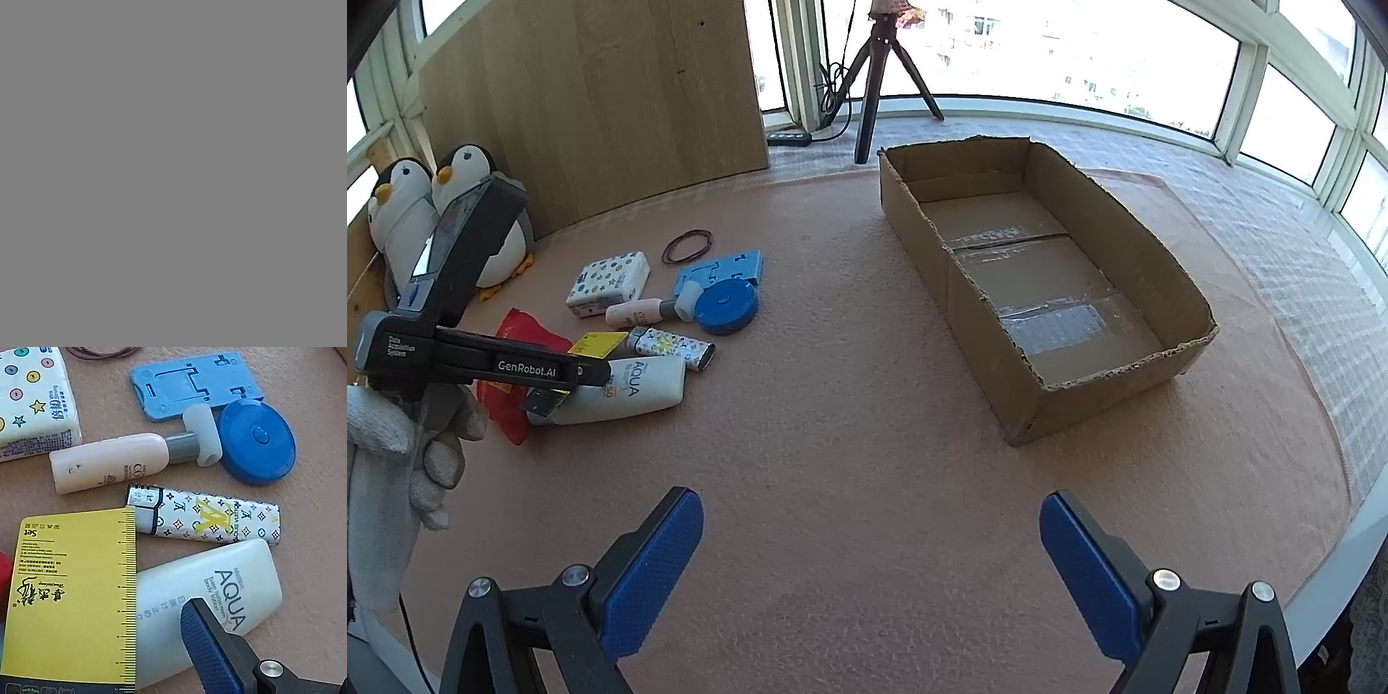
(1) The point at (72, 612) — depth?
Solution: 11.3 centimetres.
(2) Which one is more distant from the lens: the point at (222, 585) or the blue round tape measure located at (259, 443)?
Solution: The blue round tape measure located at (259, 443).
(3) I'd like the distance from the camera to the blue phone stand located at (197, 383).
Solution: 18.2 centimetres.
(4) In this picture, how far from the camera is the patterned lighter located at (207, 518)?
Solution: 15.8 centimetres.
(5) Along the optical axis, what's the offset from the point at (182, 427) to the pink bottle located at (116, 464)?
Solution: -3.3 centimetres.
